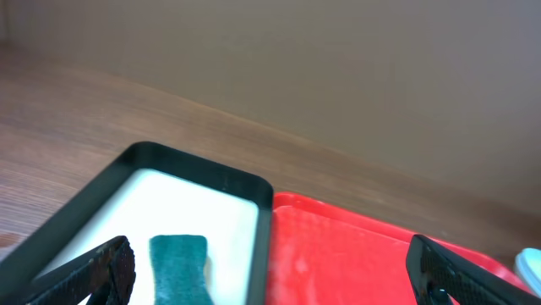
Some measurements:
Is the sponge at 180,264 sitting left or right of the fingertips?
left
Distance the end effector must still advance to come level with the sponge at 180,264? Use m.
0.095 m
